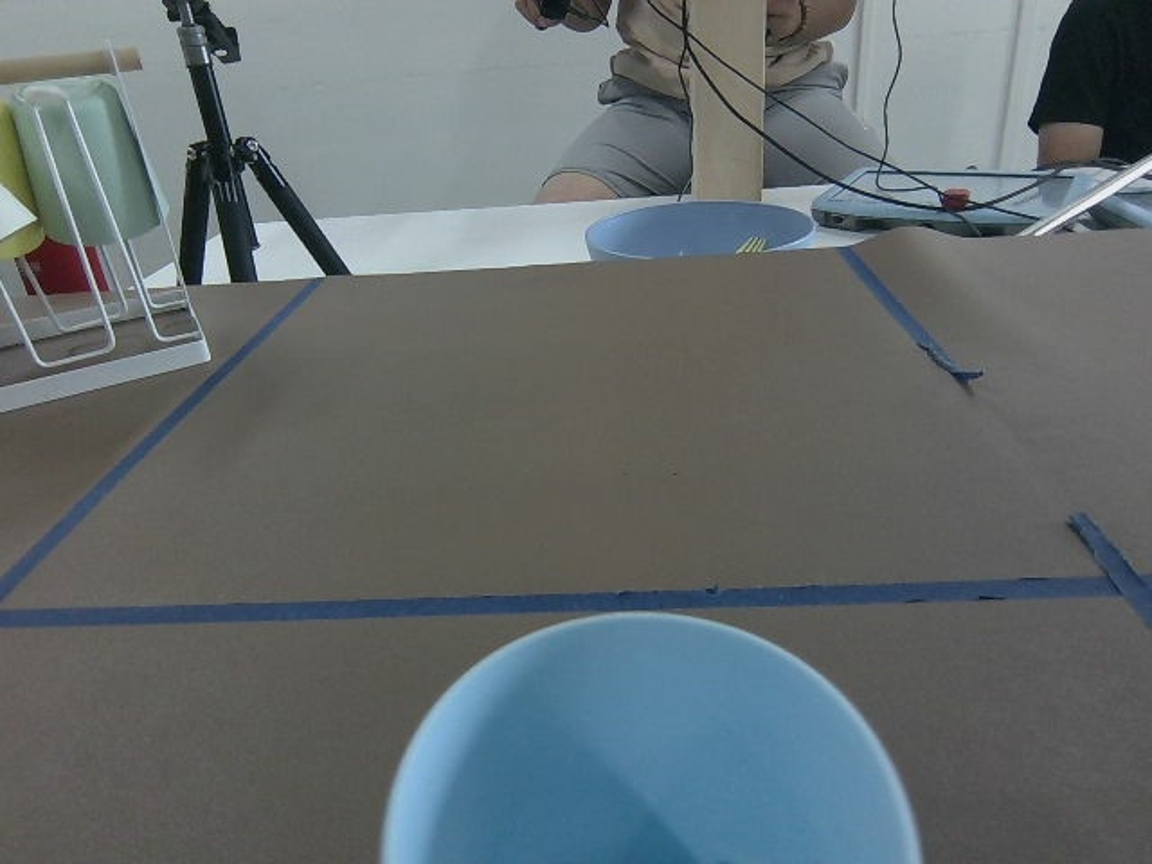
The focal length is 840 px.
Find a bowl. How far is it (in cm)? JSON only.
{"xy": [677, 229], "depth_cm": 80.5}
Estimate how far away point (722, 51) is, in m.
1.104
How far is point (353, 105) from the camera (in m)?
2.345
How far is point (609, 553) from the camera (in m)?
0.311
